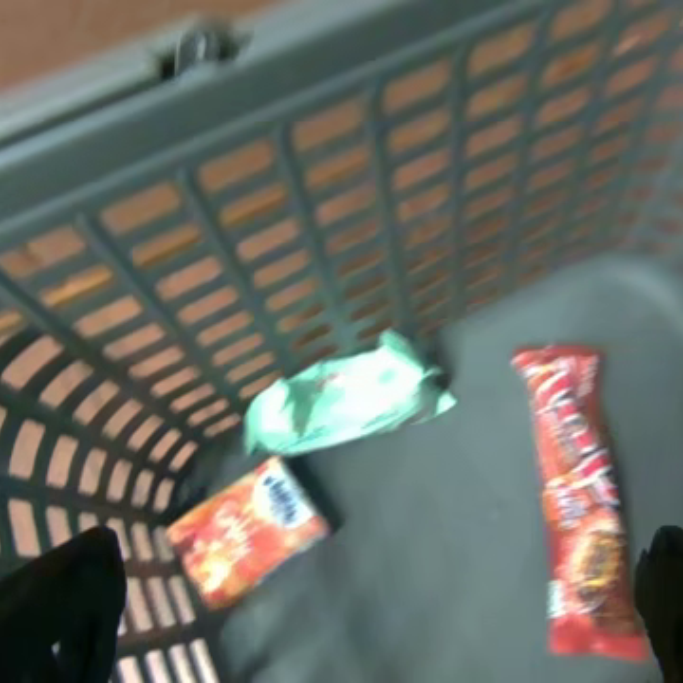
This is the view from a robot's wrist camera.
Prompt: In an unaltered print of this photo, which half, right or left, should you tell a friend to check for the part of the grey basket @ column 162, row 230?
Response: Left

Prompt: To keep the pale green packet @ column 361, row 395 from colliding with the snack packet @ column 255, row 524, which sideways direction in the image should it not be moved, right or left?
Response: Left

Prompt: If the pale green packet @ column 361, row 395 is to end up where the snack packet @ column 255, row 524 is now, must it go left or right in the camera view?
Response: Left

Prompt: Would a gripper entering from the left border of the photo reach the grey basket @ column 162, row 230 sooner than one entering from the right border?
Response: Yes

